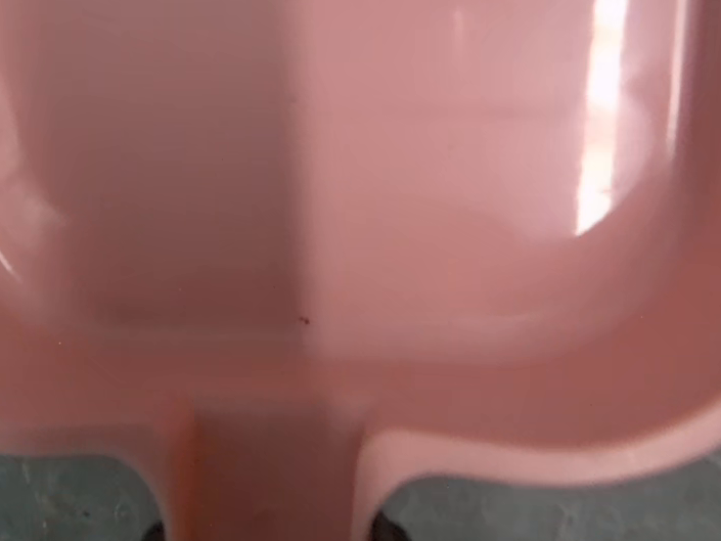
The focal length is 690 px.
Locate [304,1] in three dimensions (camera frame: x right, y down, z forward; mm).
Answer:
(-9, -40, 103)

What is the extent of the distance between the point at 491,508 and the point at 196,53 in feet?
0.311

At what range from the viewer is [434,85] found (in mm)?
105

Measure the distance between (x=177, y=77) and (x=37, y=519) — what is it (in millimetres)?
115

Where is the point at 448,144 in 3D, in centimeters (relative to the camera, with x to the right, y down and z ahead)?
(1.3, -1.9, 10.7)

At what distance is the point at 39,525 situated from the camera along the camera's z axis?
16.8cm

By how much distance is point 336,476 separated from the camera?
86 mm

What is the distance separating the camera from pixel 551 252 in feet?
0.362

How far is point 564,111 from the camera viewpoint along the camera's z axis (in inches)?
4.13

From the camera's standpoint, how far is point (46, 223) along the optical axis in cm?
11.5

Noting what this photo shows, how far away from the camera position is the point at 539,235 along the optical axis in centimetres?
11.0

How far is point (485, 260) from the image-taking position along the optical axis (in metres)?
0.111

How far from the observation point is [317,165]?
11.0 cm

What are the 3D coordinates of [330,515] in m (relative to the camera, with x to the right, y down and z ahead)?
(-0.004, 0.026, 0.086)
